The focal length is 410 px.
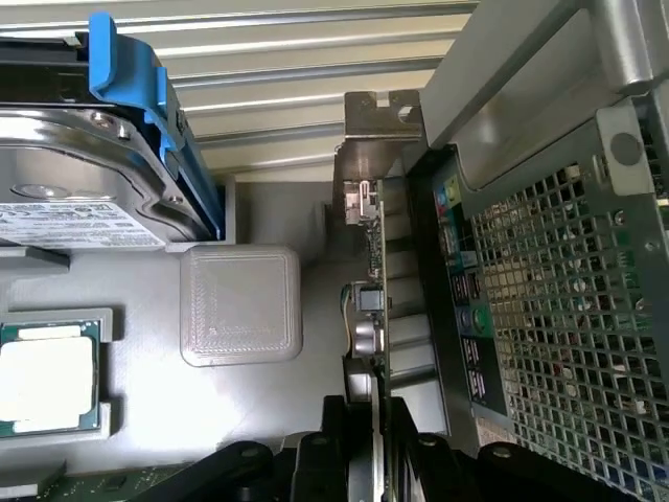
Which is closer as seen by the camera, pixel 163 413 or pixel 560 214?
pixel 560 214

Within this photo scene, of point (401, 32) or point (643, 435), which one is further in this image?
point (401, 32)

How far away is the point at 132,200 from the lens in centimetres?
14.3

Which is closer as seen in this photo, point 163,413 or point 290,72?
point 163,413

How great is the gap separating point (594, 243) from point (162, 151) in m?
0.14

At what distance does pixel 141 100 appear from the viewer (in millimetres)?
97

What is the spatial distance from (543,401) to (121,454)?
20.9 centimetres

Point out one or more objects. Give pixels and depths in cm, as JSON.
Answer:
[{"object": "processor chip", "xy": [47, 378], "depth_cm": 20.4}, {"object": "grey tray", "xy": [273, 220], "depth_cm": 24.9}, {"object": "hard drive", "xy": [72, 177], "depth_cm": 11.9}, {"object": "gpu", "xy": [376, 302], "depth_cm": 14.0}]

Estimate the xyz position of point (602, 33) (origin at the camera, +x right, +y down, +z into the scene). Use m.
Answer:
(0.075, -0.062, 0.114)

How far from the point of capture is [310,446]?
101mm

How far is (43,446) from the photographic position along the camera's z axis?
0.685 feet

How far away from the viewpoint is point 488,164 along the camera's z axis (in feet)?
0.64

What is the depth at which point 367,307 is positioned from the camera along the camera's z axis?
5.61 inches

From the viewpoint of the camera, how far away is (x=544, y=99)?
14.9 cm

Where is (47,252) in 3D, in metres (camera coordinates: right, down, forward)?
(-0.145, -0.002, 0.206)

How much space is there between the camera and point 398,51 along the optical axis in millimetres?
282

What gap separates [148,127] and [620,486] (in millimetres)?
183

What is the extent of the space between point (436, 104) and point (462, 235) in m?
0.07
